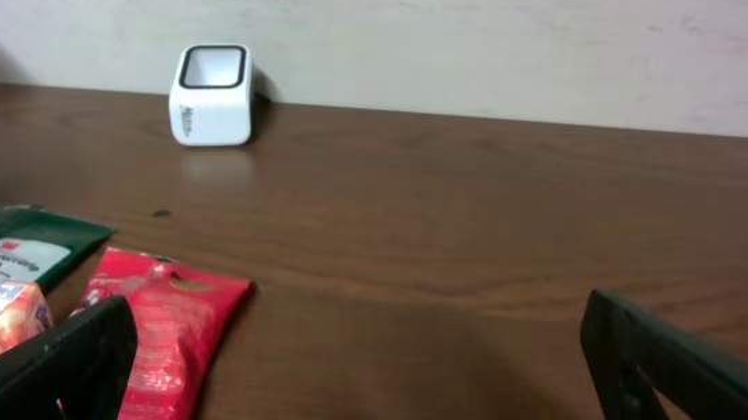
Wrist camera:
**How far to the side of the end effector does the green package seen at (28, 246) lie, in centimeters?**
left by 24.6 cm

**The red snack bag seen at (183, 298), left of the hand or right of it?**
left

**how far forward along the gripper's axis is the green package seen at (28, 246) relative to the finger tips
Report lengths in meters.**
0.206 m

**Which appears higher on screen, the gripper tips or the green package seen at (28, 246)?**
the green package seen at (28, 246)

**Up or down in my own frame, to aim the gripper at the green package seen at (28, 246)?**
down

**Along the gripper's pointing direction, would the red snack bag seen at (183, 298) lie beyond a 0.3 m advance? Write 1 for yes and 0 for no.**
0

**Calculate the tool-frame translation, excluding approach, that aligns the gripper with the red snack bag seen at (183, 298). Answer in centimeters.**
left by 10.4 cm / down by 11.4 cm

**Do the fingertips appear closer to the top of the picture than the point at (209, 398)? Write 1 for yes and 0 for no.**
1

